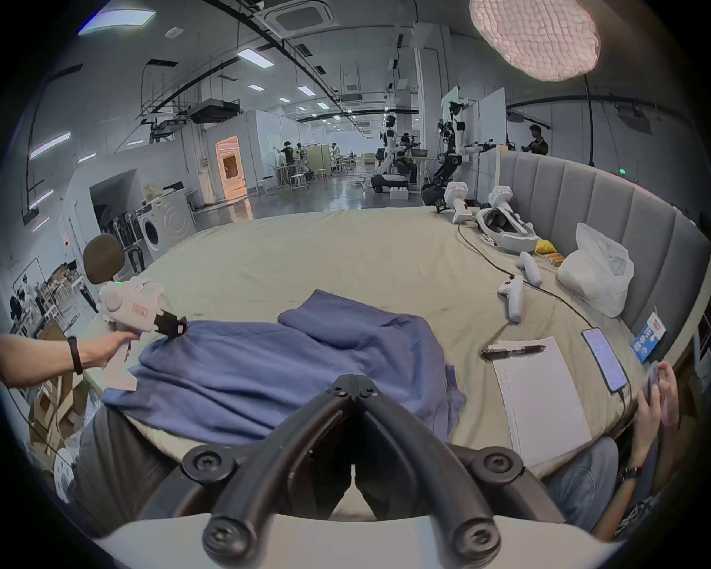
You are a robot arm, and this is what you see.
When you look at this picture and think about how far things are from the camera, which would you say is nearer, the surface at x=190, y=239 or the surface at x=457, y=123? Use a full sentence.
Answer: Between the surface at x=190, y=239 and the surface at x=457, y=123, the one closer to the camera is the surface at x=190, y=239.
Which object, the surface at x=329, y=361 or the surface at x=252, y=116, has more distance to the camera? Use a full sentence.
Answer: Between the surface at x=329, y=361 and the surface at x=252, y=116, the one lying at greater depth is the surface at x=252, y=116.
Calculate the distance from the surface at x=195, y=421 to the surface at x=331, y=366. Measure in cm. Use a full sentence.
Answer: The distance from the surface at x=195, y=421 to the surface at x=331, y=366 is 23.4 cm.
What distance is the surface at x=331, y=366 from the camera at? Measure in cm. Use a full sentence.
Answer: In this image, the depth of the surface at x=331, y=366 is roughly 30.1 cm.
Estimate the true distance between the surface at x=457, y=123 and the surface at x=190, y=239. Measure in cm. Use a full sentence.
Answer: Measured in 3D, the distance from the surface at x=457, y=123 to the surface at x=190, y=239 is 282.8 cm.
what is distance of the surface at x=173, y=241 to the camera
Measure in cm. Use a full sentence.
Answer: The distance between the lens and the surface at x=173, y=241 is 197.7 cm.
